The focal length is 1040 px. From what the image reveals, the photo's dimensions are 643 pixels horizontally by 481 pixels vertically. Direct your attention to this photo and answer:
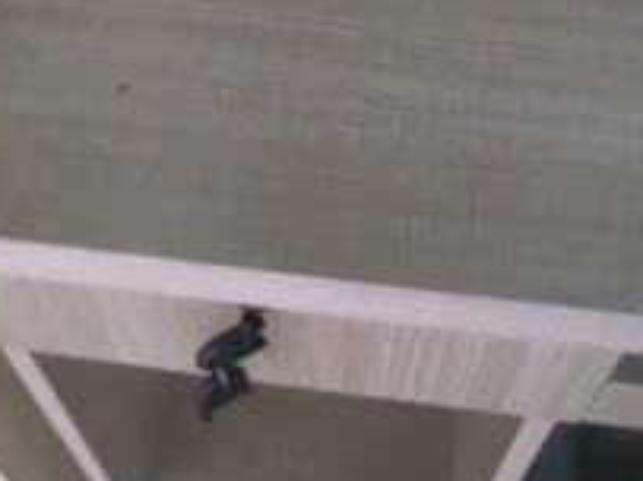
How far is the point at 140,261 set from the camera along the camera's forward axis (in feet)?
1.199

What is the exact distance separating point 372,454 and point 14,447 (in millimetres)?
368

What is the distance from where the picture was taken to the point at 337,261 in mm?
365

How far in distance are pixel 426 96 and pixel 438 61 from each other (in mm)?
19

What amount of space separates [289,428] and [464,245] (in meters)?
0.620

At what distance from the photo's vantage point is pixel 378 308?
1.221 ft

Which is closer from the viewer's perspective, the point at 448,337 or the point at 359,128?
the point at 359,128

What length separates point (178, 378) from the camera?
969mm

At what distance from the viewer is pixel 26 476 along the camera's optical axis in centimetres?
72.4

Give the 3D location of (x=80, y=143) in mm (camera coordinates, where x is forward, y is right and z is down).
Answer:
(385, -91, -36)

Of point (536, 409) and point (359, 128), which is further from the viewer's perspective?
point (536, 409)

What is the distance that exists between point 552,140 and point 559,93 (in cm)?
2.3

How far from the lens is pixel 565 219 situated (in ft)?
1.231

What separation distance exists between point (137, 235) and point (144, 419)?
548 mm

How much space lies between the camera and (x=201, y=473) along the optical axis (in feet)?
3.087

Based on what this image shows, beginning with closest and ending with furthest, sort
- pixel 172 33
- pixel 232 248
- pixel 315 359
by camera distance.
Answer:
1. pixel 232 248
2. pixel 172 33
3. pixel 315 359

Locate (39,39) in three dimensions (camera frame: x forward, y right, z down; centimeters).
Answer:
(40.9, -11.4, -8.1)

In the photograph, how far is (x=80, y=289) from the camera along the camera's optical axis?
1.402 feet

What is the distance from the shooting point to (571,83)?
40.6 centimetres

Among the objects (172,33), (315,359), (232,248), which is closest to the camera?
(232,248)

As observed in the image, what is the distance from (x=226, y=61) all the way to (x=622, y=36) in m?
0.160

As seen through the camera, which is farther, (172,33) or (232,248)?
(172,33)

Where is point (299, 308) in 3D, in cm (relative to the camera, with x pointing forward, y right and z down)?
(38.0, -0.8, 2.5)
